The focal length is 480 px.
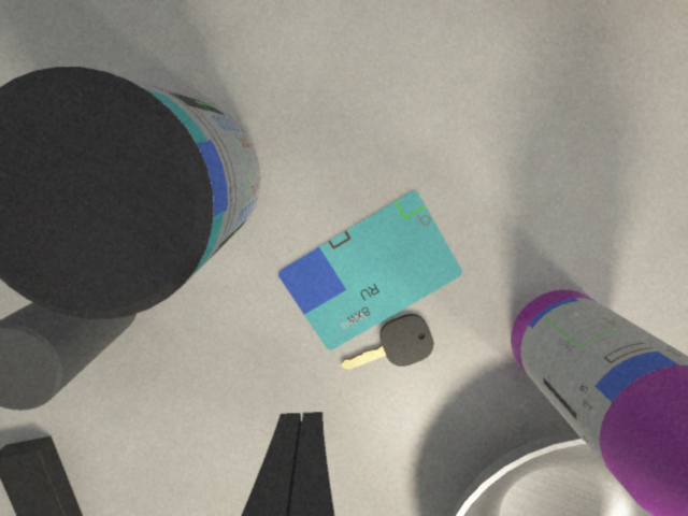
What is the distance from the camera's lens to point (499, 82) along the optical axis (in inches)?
9.33

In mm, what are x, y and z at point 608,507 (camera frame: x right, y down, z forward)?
(163, 153, 294)

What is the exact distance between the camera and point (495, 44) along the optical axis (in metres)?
0.233

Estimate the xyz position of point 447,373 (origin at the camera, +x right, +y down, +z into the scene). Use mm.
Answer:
(59, 66, 274)

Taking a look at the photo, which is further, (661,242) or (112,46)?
(661,242)

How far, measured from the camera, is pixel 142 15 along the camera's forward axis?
22.5 cm

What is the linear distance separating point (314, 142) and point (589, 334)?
6.18 inches

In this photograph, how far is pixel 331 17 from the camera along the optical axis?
0.748ft

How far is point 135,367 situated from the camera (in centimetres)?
26.7

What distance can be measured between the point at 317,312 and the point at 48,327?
126 mm

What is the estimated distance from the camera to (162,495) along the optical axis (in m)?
0.287

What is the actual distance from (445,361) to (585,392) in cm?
8.9

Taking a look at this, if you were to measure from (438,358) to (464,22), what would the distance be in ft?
0.575

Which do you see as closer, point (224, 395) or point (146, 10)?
point (146, 10)

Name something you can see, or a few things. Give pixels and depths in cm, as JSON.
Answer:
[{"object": "bottle", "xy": [612, 391], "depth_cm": 18.0}, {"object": "card", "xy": [371, 271], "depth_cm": 25.7}, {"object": "key", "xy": [399, 343], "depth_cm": 26.5}, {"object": "cylinder", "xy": [48, 353], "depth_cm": 18.2}, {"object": "block", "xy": [37, 479], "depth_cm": 26.7}, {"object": "can", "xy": [114, 189], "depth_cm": 13.6}]

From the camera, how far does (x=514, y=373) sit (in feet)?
0.903

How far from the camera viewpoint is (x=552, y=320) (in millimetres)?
238

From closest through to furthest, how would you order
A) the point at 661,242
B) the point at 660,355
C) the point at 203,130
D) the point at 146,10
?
the point at 203,130 < the point at 660,355 < the point at 146,10 < the point at 661,242
